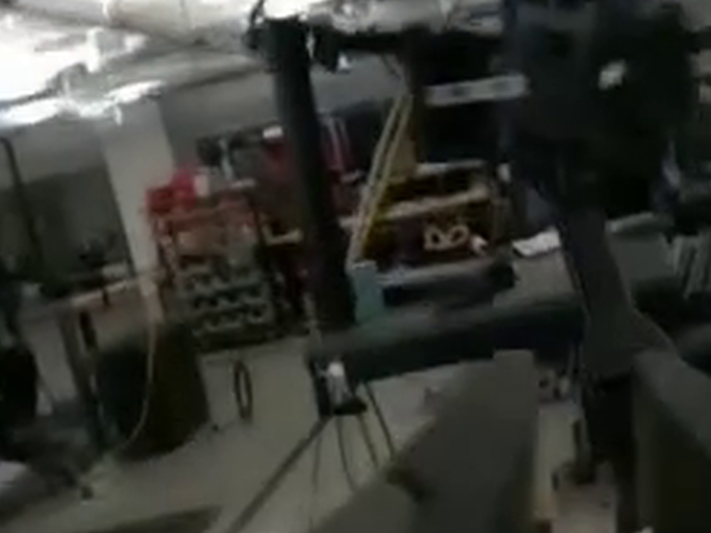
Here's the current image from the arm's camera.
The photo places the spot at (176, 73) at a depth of 5.13 meters.
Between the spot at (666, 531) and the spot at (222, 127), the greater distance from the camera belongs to the spot at (222, 127).
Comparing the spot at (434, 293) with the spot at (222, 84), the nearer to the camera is the spot at (434, 293).
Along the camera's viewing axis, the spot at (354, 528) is 0.07 meters out.
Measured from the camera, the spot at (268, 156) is 5.13 meters away.
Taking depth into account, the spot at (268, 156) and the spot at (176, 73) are 0.65 meters apart.
